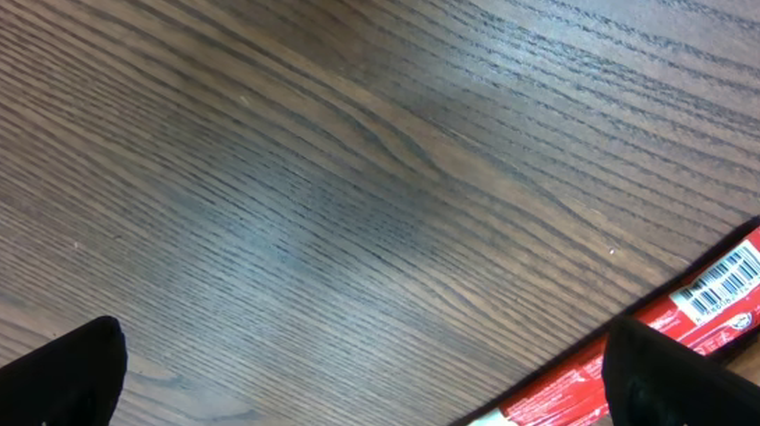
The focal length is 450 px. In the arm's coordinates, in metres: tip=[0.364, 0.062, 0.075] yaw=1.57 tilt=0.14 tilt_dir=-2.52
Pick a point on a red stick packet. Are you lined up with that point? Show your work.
Red stick packet: pixel (743, 290)
Where the gripper would land: (372, 198)
Error right in the picture ≈ 0.137 m
Error up in the picture ≈ -0.026 m
Picture right, in the arm's axes = (cos(yaw), sin(yaw)) = (cos(1.57), sin(1.57)) = (0.001, 1.000)
Picture up, in the arm's axes = (-sin(yaw), cos(yaw)) = (-1.000, 0.001)
Move = error right * picture right + error up * picture up = 0.137 * (0.001, 1.000) + (-0.026) * (-1.000, 0.001) = (0.026, 0.137) m
Goal = tip + move = (0.364, 0.062) + (0.026, 0.137) = (0.390, 0.199) m
Distance to move = sqrt(0.026^2 + 0.137^2) = 0.139 m
Lined up (within 0.02 m)? 0.139 >= 0.02, so no
